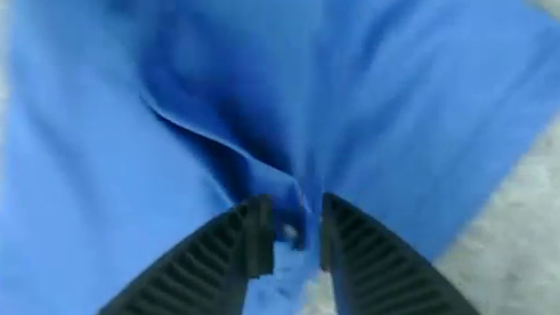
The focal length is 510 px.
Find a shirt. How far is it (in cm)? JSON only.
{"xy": [418, 75], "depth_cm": 18.9}
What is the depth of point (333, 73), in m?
0.188
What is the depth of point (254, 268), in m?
0.120
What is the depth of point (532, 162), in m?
0.195
